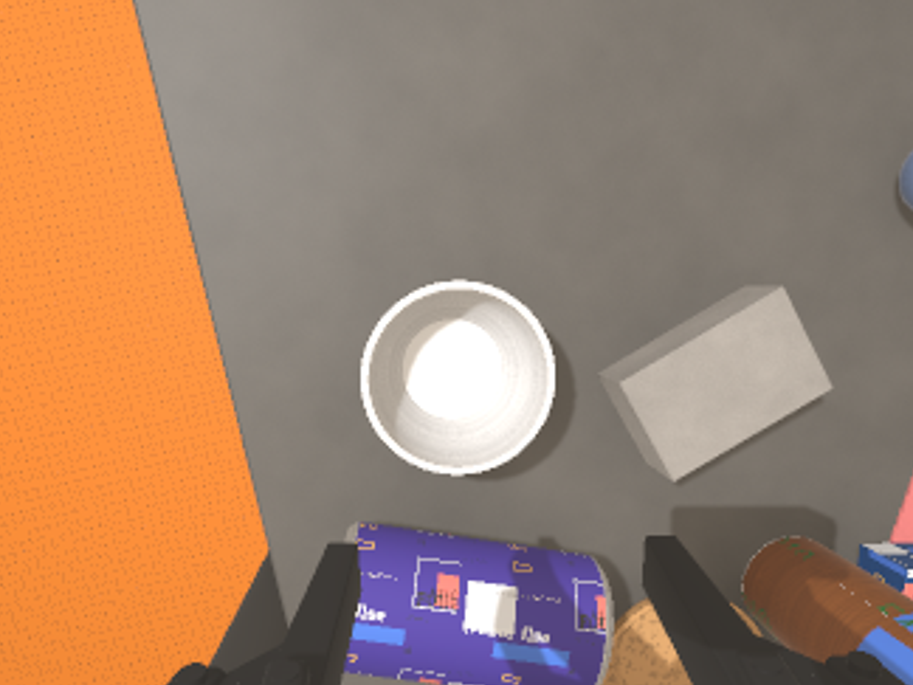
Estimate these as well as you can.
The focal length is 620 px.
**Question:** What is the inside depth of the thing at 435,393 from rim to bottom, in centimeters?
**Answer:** Around 3.6 cm.

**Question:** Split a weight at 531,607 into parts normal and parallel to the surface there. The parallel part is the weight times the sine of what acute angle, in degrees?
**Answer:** Around 35°.

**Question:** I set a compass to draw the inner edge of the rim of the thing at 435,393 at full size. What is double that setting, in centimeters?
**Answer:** Around 7.9 cm.

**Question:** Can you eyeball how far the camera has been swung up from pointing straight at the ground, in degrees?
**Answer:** Around 7°.

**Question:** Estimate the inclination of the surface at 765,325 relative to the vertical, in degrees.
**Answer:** Around 90°.

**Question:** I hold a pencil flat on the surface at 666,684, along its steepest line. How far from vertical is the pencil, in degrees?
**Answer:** Around 89°.

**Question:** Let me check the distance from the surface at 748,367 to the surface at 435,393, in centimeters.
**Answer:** Around 14.5 cm.

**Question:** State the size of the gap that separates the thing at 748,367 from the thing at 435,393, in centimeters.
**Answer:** Around 3.1 cm.

